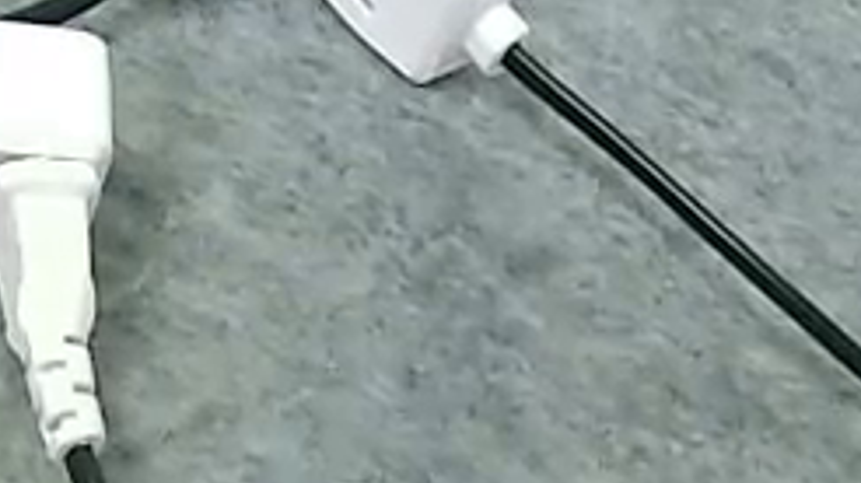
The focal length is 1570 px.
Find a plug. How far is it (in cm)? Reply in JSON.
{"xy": [43, 260], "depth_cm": 20.9}
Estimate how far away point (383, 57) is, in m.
0.285
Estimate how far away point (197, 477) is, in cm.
22.2
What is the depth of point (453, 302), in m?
0.260
